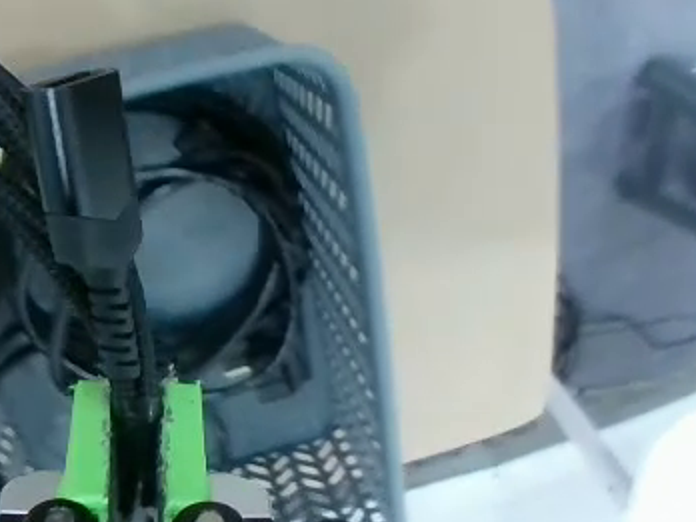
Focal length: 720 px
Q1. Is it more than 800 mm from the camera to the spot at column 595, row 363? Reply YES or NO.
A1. YES.

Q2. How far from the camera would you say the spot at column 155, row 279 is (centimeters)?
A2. Approx. 39.8 cm.

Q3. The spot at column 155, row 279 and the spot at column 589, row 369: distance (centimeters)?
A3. Approx. 153.5 cm.

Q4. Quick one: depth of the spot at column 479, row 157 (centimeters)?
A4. Approx. 42.5 cm.

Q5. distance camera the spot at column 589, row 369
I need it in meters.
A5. Approx. 1.736 m.

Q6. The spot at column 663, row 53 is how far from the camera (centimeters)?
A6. Approx. 139.5 cm.

